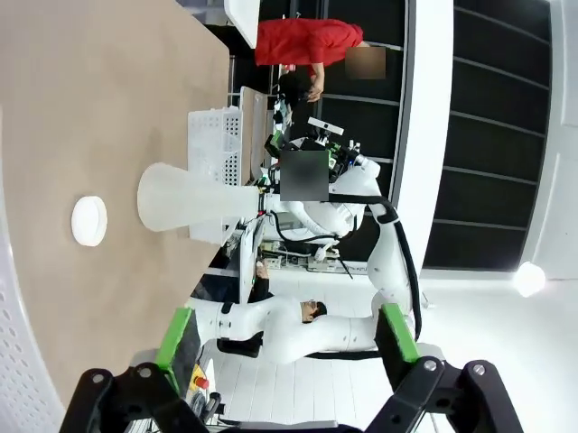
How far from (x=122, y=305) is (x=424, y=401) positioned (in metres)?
0.41

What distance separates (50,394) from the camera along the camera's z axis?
155 mm

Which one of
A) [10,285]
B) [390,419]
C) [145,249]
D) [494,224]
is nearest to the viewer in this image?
[390,419]

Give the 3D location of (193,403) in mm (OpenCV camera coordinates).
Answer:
(-325, 630, 982)

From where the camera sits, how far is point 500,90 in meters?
3.86

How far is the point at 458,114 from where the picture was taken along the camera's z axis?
159.48 inches

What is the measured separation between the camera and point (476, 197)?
447.9 cm

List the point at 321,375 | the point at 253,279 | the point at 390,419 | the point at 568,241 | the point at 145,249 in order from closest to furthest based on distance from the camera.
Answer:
the point at 390,419, the point at 145,249, the point at 253,279, the point at 321,375, the point at 568,241

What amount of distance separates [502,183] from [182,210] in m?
5.32

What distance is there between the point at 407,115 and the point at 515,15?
262.3 centimetres

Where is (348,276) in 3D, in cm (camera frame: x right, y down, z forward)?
(96.1, 85.7, 506.5)

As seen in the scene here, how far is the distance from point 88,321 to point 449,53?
4.79 meters

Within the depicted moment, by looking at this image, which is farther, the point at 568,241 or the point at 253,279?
the point at 568,241

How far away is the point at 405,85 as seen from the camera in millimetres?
4034

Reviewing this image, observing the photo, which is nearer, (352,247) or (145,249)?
(145,249)

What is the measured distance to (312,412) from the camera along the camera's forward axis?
8.837ft

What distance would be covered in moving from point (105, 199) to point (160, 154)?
17.2 centimetres

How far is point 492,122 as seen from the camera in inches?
159.23

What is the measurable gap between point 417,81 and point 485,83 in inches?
45.46

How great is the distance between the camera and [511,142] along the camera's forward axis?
4123 mm

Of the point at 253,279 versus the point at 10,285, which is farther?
the point at 253,279

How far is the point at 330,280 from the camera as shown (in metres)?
4.95

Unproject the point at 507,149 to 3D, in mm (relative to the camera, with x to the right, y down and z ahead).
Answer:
(3403, -1133, 4175)
